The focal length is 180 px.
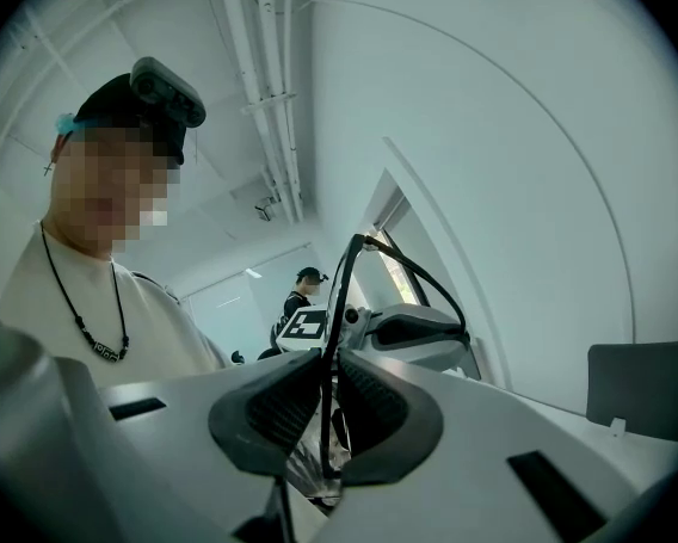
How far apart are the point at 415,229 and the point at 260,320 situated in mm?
2348

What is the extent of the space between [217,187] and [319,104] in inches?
83.99

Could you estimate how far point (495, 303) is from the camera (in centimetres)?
50.3

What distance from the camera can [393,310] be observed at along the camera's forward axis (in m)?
0.200

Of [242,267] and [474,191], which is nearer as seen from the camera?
[474,191]

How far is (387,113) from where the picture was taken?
57.4 centimetres

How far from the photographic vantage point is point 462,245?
55.9cm

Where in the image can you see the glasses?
(328,349)

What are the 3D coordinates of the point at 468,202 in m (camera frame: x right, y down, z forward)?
(0.403, -0.208, 0.469)

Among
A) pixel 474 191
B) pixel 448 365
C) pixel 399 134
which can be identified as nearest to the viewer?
pixel 448 365

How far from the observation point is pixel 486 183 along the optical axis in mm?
386

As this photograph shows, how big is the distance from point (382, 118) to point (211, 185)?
2.703 meters

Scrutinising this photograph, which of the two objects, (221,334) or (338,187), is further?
(221,334)

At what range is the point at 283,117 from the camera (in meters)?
1.093

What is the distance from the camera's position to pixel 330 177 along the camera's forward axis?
149.8cm

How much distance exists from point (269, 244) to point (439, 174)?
8.402 ft

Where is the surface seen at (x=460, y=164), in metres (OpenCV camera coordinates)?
(0.368, -0.316, 0.432)

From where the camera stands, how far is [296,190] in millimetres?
2024
